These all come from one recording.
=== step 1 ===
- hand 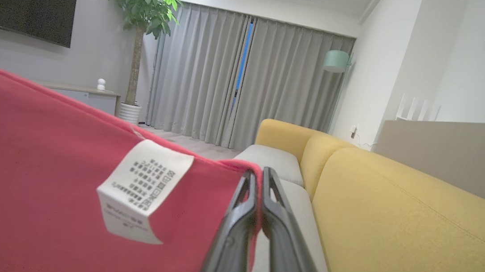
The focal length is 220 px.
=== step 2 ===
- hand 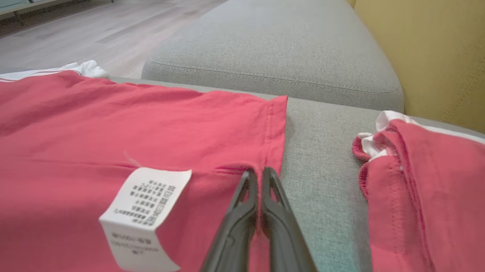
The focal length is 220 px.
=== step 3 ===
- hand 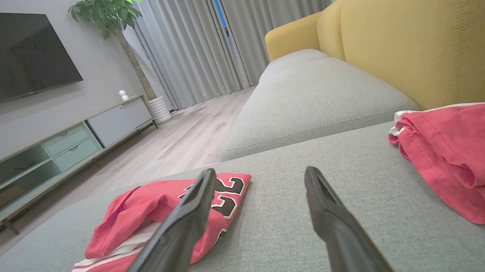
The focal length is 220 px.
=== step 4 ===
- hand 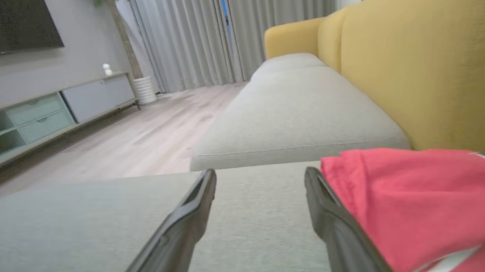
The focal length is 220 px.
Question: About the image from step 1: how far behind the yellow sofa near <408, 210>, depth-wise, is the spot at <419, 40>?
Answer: about 0.89 meters

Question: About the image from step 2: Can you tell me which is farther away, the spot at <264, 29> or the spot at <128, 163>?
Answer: the spot at <264, 29>

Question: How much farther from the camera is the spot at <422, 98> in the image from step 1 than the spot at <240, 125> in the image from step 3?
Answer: 0.60 meters

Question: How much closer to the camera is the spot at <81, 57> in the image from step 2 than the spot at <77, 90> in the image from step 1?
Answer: 0.83 meters

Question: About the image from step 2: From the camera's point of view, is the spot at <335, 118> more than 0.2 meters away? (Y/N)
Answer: Y

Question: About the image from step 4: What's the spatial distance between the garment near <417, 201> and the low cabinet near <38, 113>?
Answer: about 2.44 meters

